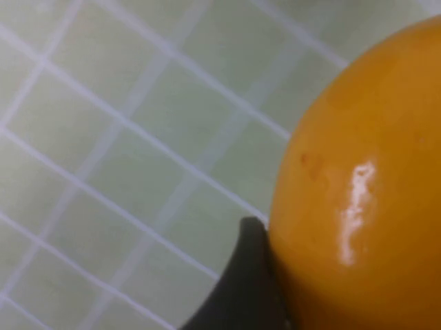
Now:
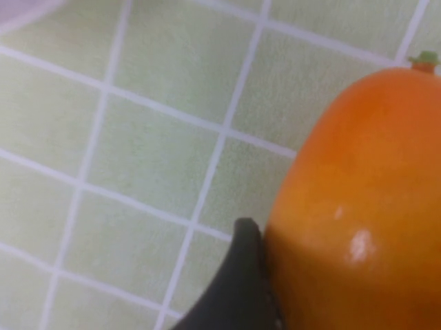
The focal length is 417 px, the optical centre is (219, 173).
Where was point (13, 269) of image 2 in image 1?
[142, 167]
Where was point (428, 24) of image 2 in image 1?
out of view
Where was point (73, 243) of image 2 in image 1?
[203, 156]
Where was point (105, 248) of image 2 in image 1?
[230, 166]
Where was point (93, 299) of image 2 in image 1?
[205, 207]
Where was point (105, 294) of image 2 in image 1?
[216, 205]
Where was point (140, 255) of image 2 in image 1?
[258, 179]
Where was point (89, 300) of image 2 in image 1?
[201, 207]
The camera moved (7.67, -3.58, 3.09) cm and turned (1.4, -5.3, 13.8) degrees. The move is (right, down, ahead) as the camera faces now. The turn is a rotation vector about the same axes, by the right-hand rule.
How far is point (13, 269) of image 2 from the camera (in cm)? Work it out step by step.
Same point in image 1: (142, 167)
Lens distortion: small
Without the rotation = (142, 167) rotated by (-1.4, 5.3, -13.8) degrees = (183, 191)
Shift in x = 183 - 13 = 170 px
Pixels from centre = 183 - 219 = -36 px
Depth = (focal length * move right - pixels from centre * move ahead) / shift = (417 * 7.67 - (-36) * 3.09) / 170 = (3198.39 - (-111.24)) / 170 = 3309.63 / 170 = 19.5 cm
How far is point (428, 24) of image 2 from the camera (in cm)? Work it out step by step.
Same point in image 1: out of view, so can't triangulate
Depth by eye ≈ 14.9 cm
